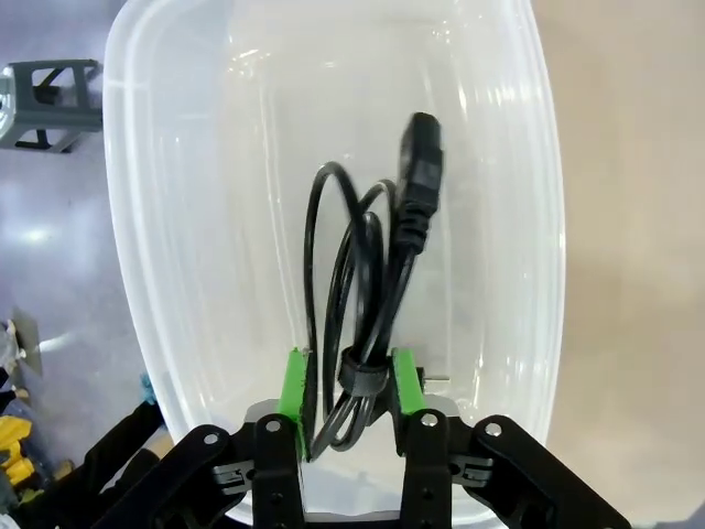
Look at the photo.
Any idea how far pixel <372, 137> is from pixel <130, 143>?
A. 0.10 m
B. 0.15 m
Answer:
B
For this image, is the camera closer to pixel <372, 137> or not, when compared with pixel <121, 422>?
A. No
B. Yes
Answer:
B
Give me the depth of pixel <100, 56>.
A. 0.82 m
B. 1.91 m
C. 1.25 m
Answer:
C
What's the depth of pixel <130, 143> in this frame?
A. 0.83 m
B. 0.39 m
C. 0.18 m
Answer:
C
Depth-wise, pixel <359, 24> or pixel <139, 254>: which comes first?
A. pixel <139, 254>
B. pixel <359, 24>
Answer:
A
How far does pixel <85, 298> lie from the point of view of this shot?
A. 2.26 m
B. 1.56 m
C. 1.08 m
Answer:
B
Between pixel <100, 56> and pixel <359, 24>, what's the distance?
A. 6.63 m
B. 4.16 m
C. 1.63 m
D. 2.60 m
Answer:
C
